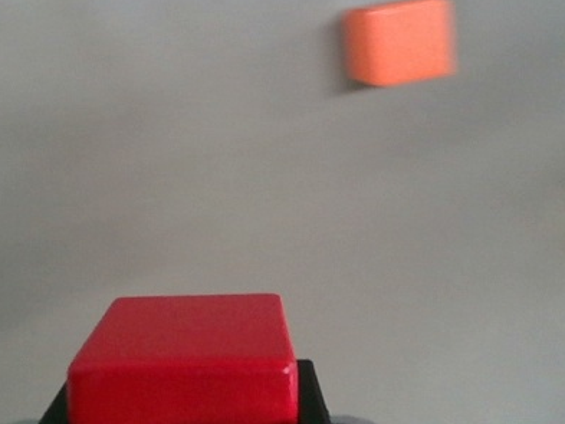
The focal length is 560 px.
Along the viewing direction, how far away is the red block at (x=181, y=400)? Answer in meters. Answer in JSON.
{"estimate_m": 0.12}
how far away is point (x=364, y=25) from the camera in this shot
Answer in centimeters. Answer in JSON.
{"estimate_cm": 35}
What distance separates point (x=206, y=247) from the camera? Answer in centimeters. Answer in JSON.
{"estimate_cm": 42}
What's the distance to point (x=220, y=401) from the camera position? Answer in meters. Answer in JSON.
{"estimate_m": 0.12}
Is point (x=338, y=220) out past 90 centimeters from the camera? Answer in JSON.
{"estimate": false}
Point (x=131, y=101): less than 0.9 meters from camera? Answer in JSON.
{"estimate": true}
